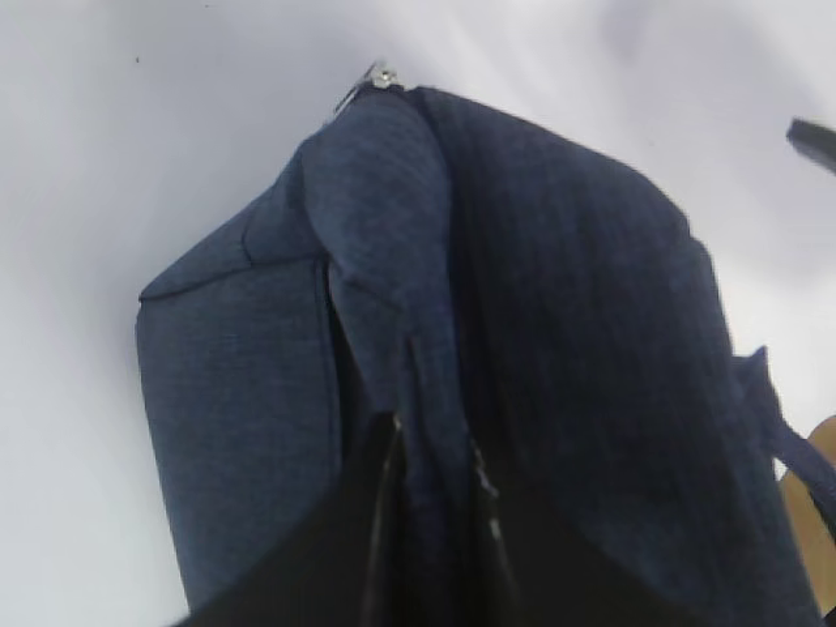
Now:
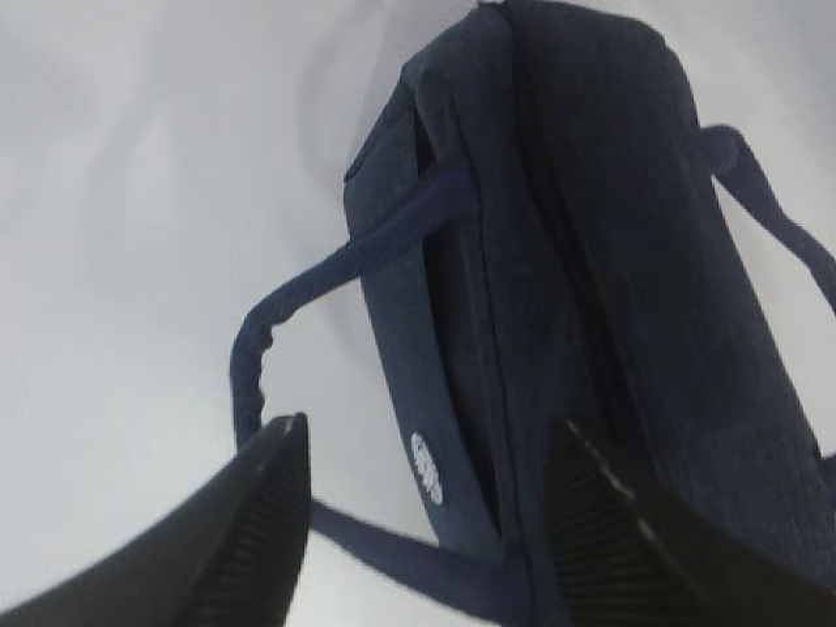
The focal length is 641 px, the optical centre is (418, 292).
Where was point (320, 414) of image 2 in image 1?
out of view
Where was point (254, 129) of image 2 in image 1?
out of view
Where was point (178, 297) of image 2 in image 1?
out of view
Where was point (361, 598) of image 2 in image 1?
out of view
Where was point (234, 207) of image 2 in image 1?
out of view
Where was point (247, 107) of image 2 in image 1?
out of view
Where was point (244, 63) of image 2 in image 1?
out of view
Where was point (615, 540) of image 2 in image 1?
on the gripper
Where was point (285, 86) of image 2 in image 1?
out of view
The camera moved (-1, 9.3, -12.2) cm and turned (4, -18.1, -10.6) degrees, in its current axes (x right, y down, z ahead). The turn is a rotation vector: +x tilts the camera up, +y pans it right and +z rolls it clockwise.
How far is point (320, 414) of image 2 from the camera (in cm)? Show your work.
Match in image 1: out of view, so can't triangulate
Estimated depth ≈ 36.7 cm
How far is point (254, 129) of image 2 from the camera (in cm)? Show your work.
Match in image 1: out of view, so can't triangulate
Estimated depth ≈ 37.0 cm
